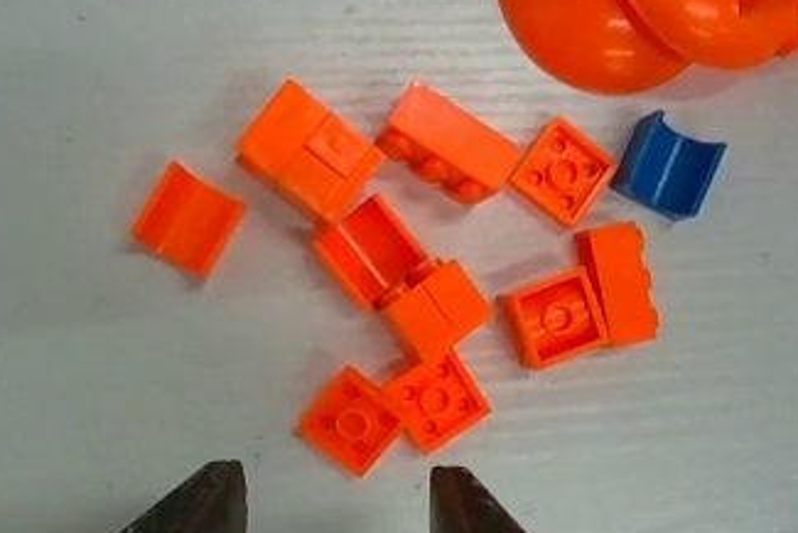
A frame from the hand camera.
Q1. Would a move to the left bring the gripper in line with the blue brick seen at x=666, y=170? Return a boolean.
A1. false

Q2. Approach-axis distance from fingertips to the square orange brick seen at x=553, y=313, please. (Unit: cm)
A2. 4.5 centimeters

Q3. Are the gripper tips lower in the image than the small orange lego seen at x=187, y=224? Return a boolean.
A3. true

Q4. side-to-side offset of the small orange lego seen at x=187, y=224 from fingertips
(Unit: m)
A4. 0.030 meters to the left

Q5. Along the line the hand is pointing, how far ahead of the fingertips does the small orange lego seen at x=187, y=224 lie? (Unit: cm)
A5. 5.1 centimeters

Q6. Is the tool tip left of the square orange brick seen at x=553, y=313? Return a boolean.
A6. true

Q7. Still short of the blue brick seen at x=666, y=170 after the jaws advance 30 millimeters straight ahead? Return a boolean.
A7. true

